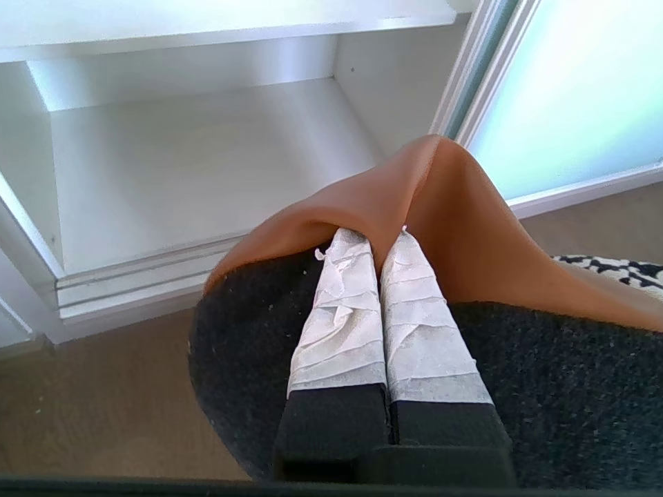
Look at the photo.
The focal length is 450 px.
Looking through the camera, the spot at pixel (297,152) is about 101.5cm away.
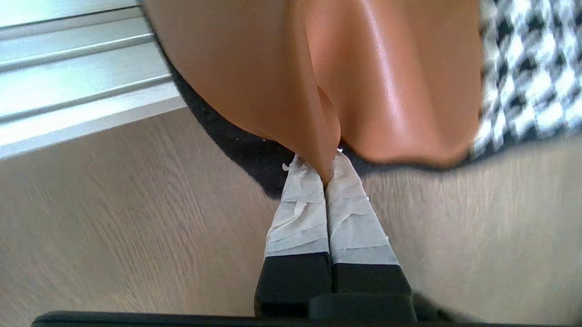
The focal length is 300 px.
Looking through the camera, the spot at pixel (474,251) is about 74.2cm away.
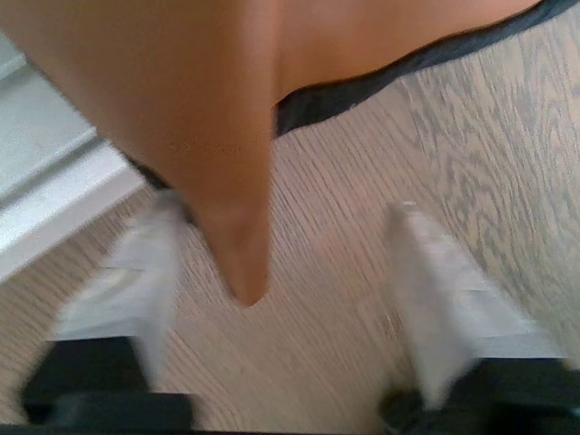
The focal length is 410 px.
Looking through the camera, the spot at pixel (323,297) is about 37.1cm away.
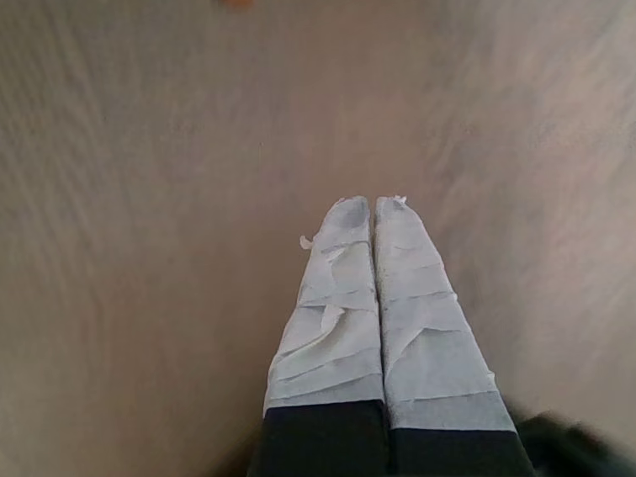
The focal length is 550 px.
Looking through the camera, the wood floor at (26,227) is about 34.5cm away.
